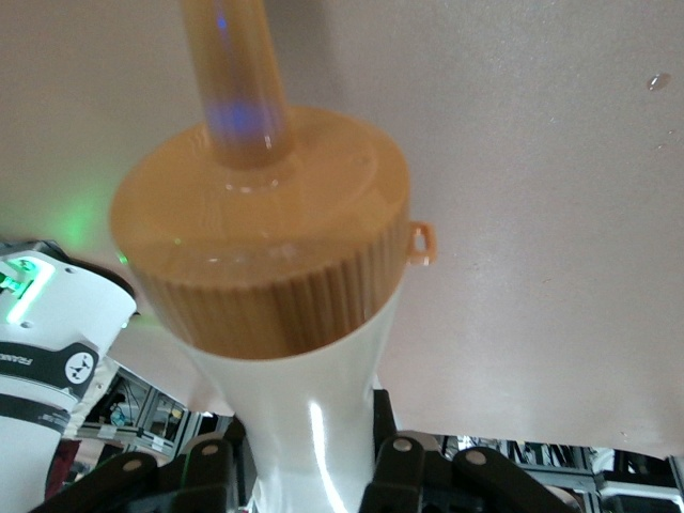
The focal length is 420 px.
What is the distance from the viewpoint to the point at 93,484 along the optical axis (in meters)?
0.100

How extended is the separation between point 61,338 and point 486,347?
54.4 centimetres

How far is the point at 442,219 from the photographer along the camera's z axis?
377 mm

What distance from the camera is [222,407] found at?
1040mm

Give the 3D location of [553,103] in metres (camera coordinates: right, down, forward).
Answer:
(0.138, -0.103, 0.272)

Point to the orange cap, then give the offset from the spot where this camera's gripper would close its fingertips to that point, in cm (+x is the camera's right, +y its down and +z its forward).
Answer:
(266, 234), offset (-1.5, -6.7, -2.9)

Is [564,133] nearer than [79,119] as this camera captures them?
Yes

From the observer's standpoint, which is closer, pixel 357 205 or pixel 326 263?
pixel 326 263

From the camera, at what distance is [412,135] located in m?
0.308

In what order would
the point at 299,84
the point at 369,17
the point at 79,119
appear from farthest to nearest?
the point at 79,119
the point at 299,84
the point at 369,17

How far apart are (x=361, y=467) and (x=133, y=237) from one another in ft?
0.327

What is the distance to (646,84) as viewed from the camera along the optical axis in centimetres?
25.5

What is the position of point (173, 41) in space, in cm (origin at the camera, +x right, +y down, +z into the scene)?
(-11.3, -14.3, 27.1)

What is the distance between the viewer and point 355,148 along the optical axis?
197 mm

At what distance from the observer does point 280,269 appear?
0.119 meters

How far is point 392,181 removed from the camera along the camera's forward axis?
277mm

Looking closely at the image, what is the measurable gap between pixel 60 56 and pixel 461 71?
278 millimetres

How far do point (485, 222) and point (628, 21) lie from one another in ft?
0.588
